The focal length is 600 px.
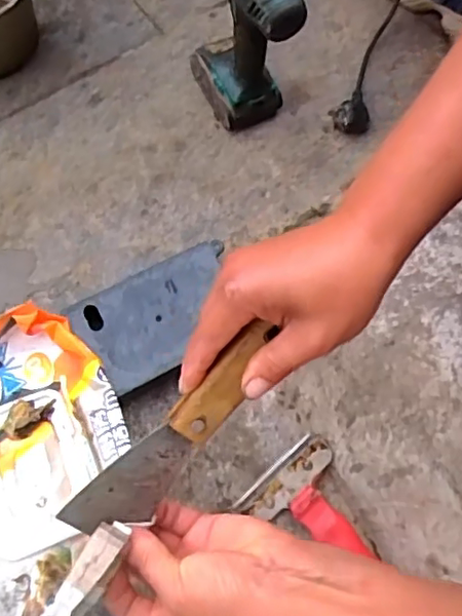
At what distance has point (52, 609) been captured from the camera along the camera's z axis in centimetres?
35.1

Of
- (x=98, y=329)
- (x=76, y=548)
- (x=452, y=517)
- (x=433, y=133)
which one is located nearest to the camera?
(x=433, y=133)

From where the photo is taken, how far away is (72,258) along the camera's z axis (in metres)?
0.642

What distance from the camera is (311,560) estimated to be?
13.65 inches

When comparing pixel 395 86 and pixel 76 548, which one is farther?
pixel 395 86

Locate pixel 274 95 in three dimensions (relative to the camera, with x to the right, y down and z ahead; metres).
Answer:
(0.051, -0.248, 0.683)

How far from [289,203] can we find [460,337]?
0.228m

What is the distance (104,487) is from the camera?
1.190 feet

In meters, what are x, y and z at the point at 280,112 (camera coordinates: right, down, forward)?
(0.061, -0.238, 0.712)

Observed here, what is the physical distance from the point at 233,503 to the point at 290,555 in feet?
0.793

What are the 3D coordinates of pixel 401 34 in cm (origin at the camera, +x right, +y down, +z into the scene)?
(22.3, -35.6, 76.0)

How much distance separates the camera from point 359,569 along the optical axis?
338mm

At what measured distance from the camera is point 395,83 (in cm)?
73.8

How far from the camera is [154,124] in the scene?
697mm

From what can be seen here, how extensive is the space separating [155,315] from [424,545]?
305mm

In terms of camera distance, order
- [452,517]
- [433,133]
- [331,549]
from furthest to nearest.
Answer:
1. [452,517]
2. [331,549]
3. [433,133]

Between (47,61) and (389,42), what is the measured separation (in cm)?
43.8

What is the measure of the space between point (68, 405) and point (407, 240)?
257 mm

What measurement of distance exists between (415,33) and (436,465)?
0.549 metres

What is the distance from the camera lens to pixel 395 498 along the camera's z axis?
1.788 feet

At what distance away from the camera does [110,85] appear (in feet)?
2.332

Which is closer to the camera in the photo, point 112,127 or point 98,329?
point 98,329

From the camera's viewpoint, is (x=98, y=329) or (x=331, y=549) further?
(x=98, y=329)
